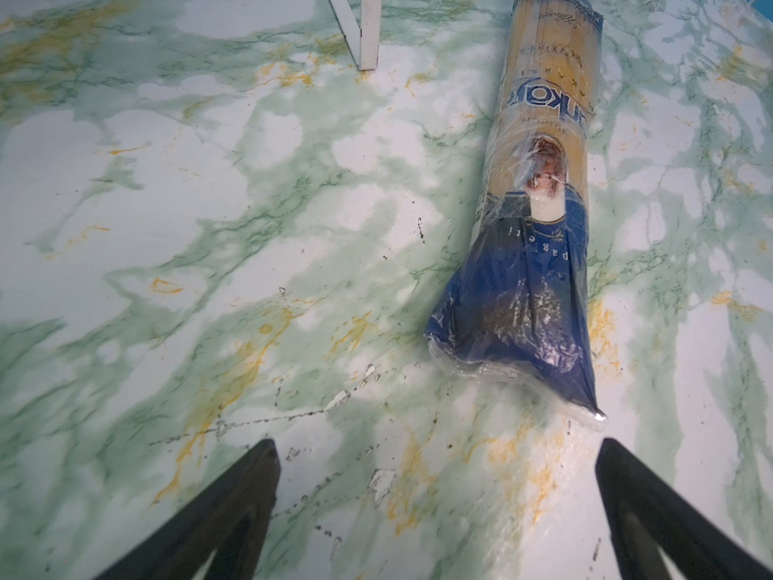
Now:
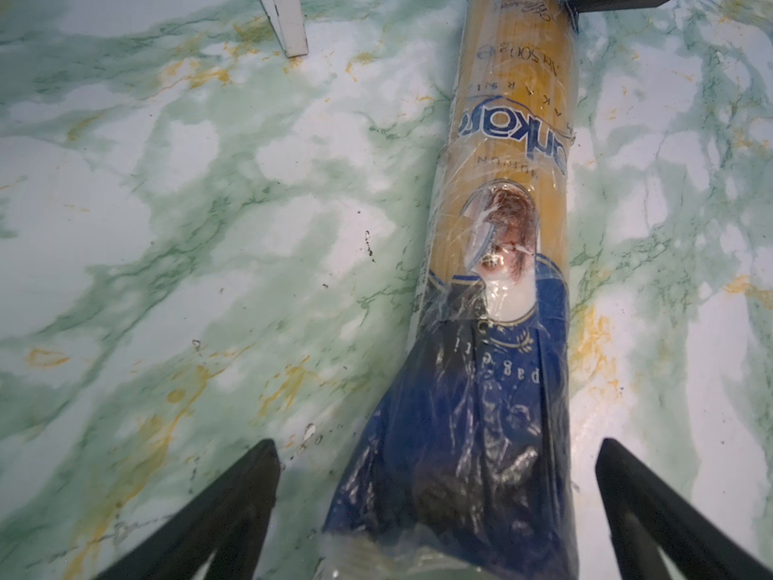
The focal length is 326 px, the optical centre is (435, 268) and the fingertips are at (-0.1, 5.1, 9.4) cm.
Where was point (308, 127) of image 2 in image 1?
[374, 129]
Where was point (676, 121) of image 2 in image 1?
[677, 158]
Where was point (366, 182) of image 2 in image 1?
[420, 179]
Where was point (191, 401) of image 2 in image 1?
[277, 334]
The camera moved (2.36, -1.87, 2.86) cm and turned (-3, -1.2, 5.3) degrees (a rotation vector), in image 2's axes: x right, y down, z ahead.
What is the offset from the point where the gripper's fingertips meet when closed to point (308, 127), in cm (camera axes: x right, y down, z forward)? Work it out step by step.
Same point in image 1: (374, 129)
Lens distortion: small
Without the rotation = (374, 129) rotated by (3, 1.2, -5.3) degrees = (366, 115)
Parallax in x = 366 - 308 = 58 px
Pixels from centre = 366 - 435 = -69 px
Depth = (focal length * move right - pixels from centre * move ahead) / parallax = (326 * 2.36 - (-69) * 2.86) / 58 = (769.36 - (-197.34)) / 58 = 966.7 / 58 = 16.7 cm
Right of the camera: about -6.6 cm
Down from the camera: about -6.8 cm
From the fingertips = (right, down, depth) - fingertips = (-6.6, -6.8, 16.7) - (-0.1, 5.1, 9.4) = (-6.5, -11.9, 7.3) cm
Would closing now pinch that exact spot? no
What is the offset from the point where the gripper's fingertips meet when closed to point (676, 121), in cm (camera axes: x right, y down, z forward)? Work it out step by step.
Same point in image 1: (677, 158)
Lens distortion: small
Without the rotation = (677, 158) rotated by (3, 1.2, -5.3) degrees = (681, 113)
Parallax in y = 113 - 121 = -8 px, too small to triangulate
Estimated depth: about 21.7 cm
Right of the camera: about 16.0 cm
Down from the camera: about -9.1 cm
From the fingertips = (right, down, depth) - fingertips = (16.0, -9.1, 21.7) - (-0.1, 5.1, 9.4) = (16.1, -14.2, 12.3) cm
Would closing now pinch that exact spot? no
